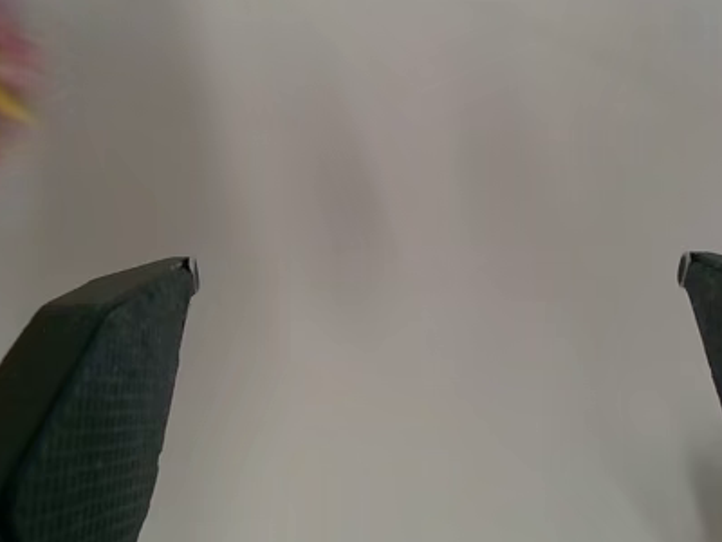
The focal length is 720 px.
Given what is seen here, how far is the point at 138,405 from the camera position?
83 mm

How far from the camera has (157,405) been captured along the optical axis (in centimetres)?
9.1

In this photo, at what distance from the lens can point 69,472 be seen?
0.067 metres

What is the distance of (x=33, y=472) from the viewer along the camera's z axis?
6.2 centimetres

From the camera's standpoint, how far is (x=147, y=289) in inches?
3.40

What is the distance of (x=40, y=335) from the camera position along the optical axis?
0.239ft

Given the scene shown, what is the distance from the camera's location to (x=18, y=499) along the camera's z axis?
60 millimetres

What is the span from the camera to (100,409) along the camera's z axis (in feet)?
0.239
